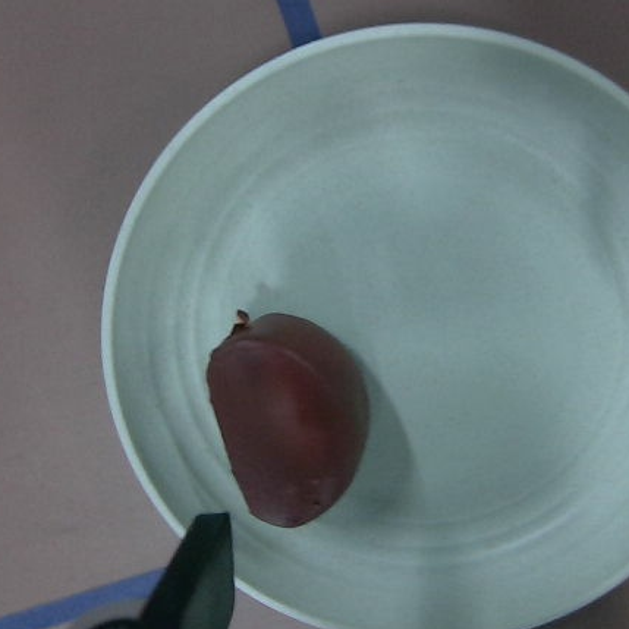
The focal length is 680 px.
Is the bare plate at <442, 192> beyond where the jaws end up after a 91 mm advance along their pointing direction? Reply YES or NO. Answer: NO
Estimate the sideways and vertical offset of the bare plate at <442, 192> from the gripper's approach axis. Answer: right by 7 mm / up by 80 mm
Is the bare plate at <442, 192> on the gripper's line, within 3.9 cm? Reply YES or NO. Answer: NO
